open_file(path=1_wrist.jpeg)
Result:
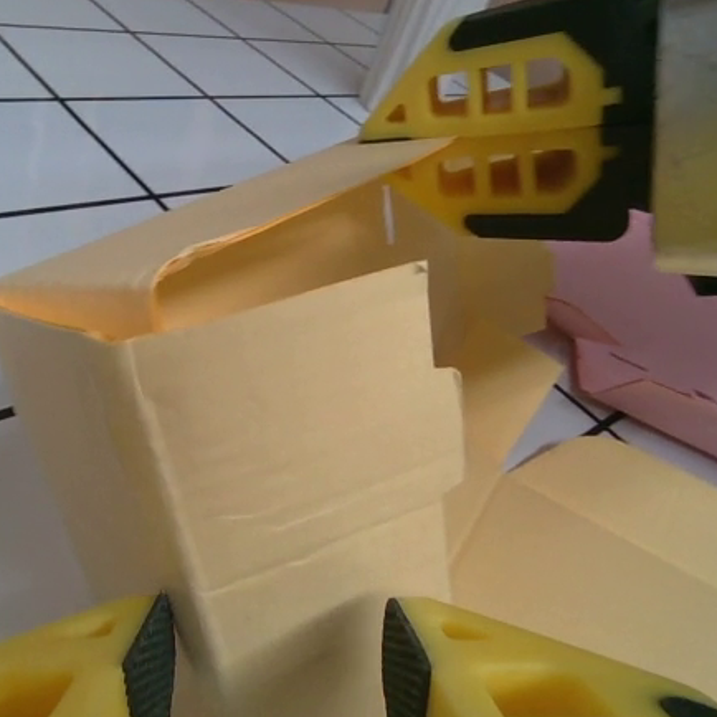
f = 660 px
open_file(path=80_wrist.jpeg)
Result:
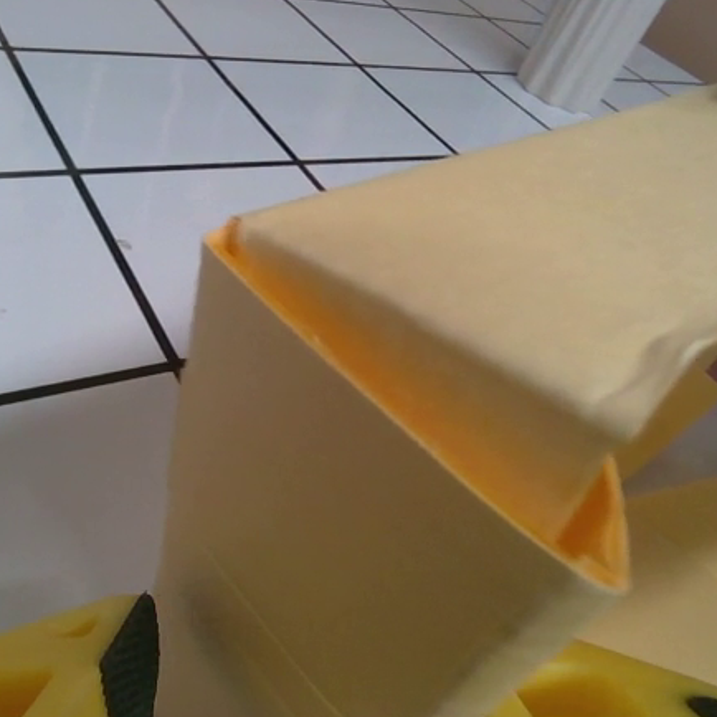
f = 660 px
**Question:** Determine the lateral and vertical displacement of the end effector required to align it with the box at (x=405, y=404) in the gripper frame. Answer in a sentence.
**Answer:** Relative to where the gripper currently aims, the box at (x=405, y=404) lies 0.9 centimetres right and 4.8 centimetres up.

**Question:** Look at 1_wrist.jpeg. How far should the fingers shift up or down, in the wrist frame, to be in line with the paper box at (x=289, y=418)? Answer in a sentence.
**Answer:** In the gripper frame, the vertical correction needed to align with the paper box at (x=289, y=418) is 3.3 centimetres up.

